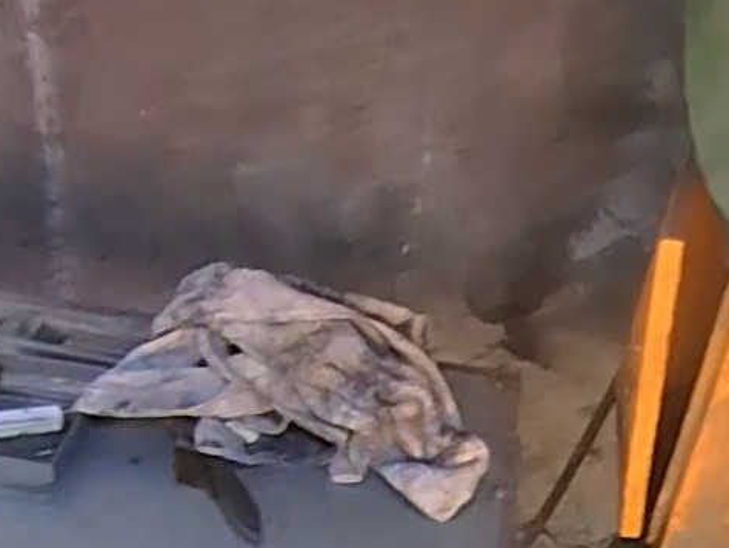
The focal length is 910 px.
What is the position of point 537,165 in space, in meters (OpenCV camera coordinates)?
(0.255, -0.159, 1.332)

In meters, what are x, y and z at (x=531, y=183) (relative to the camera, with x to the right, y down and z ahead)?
(0.249, -0.134, 1.347)

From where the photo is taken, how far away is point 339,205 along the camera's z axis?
1441 mm

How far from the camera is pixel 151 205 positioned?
1550 mm

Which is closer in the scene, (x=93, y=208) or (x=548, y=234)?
(x=548, y=234)

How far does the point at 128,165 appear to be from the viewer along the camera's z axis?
60.31 inches

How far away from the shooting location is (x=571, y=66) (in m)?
1.253

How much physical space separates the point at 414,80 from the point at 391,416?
76.0cm

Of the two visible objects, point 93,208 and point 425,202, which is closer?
point 425,202

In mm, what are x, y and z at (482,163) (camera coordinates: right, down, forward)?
(177, -164, 1356)

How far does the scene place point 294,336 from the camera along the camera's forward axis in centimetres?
68.1

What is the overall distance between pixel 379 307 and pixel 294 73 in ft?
2.499

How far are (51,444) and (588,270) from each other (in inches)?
36.71

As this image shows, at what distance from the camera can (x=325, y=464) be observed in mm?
677

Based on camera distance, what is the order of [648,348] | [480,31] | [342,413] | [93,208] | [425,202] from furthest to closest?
[93,208] > [425,202] > [480,31] > [342,413] > [648,348]

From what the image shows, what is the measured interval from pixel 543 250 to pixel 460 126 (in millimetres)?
232

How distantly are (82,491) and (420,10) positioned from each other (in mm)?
860

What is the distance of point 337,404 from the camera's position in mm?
683

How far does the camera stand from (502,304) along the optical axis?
144.5cm

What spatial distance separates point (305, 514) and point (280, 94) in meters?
0.863

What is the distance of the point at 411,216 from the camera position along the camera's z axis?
4.639 ft

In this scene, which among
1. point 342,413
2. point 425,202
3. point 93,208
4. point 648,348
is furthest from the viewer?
point 93,208

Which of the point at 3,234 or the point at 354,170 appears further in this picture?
the point at 3,234
